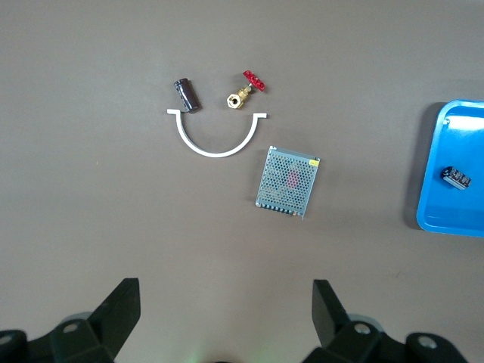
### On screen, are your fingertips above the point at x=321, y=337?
Yes

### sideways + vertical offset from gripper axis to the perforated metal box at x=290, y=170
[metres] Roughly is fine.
0.10 metres to the right, then 0.05 metres up

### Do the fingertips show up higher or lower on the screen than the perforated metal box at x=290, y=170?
Lower

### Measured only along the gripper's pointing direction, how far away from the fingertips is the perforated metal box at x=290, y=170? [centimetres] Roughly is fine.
Roughly 43 centimetres

